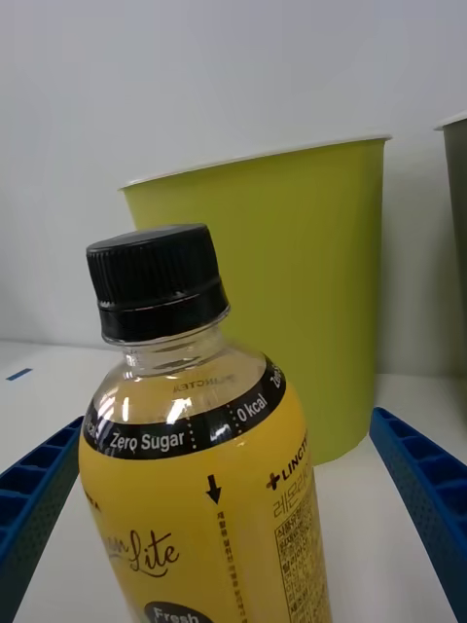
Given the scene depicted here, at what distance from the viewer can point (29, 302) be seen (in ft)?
2.202

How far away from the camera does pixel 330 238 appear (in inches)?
9.26

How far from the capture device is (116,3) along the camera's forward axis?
0.382 metres

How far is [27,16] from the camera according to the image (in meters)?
0.437

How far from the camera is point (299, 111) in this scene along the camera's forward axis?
346 mm

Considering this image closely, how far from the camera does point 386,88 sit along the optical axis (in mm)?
309

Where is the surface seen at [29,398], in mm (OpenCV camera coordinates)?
(-265, 113, 495)

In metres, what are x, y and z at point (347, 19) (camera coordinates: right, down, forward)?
(0.093, -0.234, 0.303)

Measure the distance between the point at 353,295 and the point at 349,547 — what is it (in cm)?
15.6

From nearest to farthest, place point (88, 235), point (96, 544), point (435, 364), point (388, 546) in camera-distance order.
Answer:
1. point (388, 546)
2. point (96, 544)
3. point (435, 364)
4. point (88, 235)

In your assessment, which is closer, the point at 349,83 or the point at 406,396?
the point at 349,83

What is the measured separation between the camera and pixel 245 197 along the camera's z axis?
0.217 meters

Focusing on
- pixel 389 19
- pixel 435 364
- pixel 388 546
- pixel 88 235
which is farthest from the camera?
pixel 88 235

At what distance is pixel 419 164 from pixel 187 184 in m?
0.216

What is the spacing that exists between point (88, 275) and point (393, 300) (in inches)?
16.76

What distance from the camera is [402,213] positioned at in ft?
1.124

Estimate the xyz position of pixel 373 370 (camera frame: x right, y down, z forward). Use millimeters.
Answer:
(116, 48, 315)

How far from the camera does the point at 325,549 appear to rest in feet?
0.752

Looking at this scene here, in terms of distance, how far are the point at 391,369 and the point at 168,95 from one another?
37.3cm

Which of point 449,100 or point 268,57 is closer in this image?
point 449,100

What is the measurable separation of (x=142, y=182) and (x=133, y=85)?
0.244 m

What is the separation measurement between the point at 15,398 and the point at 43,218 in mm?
262

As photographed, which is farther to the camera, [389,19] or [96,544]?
[389,19]
